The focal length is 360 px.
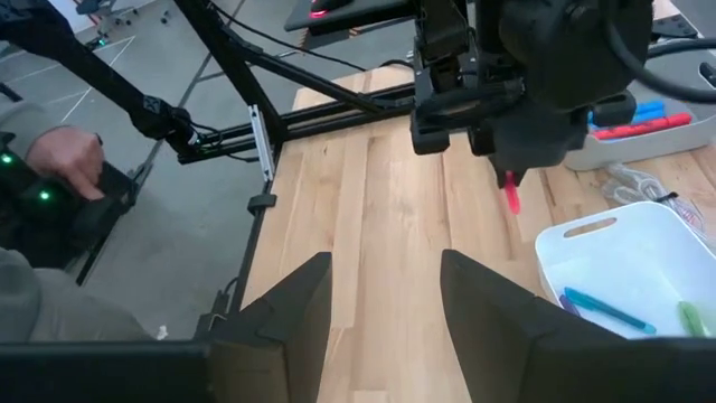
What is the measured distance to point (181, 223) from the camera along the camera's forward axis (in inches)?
82.11

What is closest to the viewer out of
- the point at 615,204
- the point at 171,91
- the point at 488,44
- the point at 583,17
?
the point at 583,17

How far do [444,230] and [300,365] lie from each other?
19.46 inches

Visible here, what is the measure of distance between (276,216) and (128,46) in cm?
502.5

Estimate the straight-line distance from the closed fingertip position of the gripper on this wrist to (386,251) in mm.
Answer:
446

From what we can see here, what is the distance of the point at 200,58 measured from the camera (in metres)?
3.41

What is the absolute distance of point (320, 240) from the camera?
60.4 cm

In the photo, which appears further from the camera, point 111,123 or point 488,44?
point 111,123

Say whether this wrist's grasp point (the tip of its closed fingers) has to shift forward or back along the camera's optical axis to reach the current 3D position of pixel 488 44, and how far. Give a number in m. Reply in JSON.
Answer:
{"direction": "forward", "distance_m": 0.167}

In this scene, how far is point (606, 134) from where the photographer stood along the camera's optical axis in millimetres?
502

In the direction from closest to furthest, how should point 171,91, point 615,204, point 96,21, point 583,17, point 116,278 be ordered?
point 583,17 < point 615,204 < point 116,278 < point 171,91 < point 96,21

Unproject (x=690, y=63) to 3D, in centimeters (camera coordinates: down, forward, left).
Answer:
(-19.1, 49.1, -45.9)

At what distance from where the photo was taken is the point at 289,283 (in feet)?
0.26

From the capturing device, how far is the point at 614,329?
389 millimetres

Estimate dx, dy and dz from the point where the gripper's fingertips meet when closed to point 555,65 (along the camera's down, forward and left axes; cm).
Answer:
(-9.5, 9.1, -10.1)

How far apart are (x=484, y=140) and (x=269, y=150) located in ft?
1.69

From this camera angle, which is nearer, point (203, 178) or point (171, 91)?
point (203, 178)

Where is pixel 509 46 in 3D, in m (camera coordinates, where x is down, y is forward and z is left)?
(-0.101, 0.231, -0.100)

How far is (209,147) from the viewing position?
0.86 meters

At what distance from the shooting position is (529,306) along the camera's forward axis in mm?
70

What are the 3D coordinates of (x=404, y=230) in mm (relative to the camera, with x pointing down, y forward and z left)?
(41, 561, -77)

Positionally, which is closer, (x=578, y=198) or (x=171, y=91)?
(x=578, y=198)

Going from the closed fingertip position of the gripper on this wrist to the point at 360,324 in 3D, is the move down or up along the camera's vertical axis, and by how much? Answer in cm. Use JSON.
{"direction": "down", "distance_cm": 14.6}

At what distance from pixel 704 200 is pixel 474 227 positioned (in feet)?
0.89

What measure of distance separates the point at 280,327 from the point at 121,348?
1.15 inches

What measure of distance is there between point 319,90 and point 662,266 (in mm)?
581

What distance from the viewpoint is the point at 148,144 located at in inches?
108.99
